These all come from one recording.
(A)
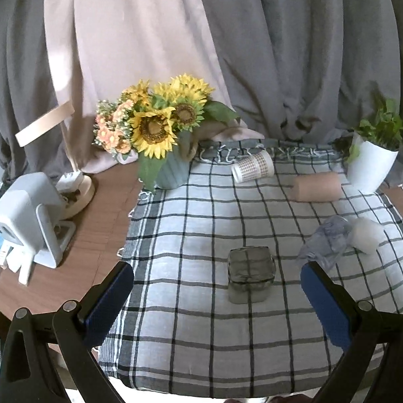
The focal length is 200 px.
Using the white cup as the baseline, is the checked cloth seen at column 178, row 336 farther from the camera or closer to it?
Closer.
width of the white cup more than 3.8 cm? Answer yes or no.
Yes.
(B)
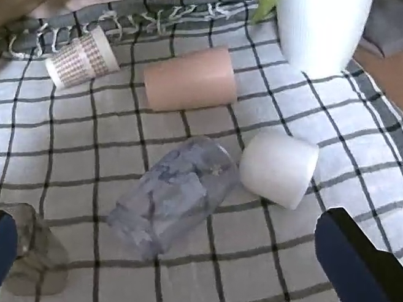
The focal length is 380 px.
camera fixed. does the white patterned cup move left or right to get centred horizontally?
Right.
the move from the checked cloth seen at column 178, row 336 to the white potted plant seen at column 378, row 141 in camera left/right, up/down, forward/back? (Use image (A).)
Right 48.8 cm / up 37.3 cm / forward 13.4 cm.
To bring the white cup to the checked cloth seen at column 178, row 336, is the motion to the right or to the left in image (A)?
Left.
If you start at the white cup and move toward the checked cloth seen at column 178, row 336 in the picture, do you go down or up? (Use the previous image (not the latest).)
Down.
